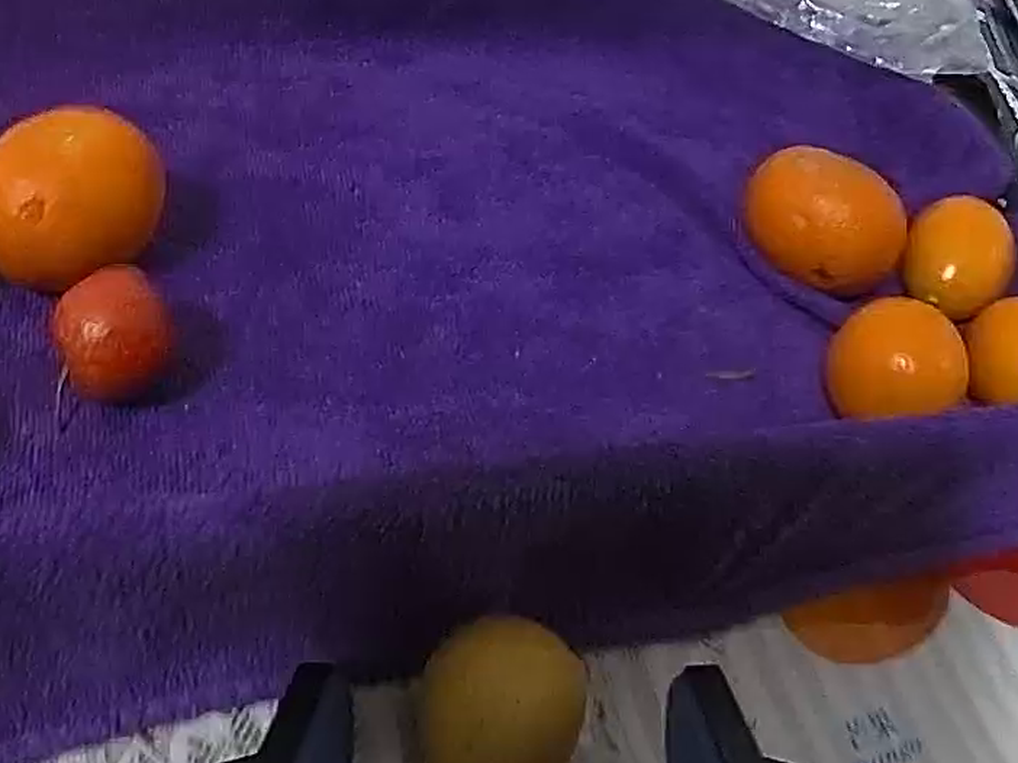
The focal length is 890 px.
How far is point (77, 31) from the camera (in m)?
0.212
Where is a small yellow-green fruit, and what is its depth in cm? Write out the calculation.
Position in the image: (502, 727)
Endpoints: (421, 672), (576, 749)
Apparent span = sqrt((576 - 421)**2 + (749 - 672)**2) = 173 px
Actual span ~ 2.3 cm
Distance = focal length * actual span / apparent span = 890 * 2.3 / 173 = 11.8 cm
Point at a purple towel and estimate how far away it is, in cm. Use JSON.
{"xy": [408, 267], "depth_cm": 18.9}
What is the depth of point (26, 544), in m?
0.094
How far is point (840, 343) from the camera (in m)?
0.177
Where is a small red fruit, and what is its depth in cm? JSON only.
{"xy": [110, 332], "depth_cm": 13.7}
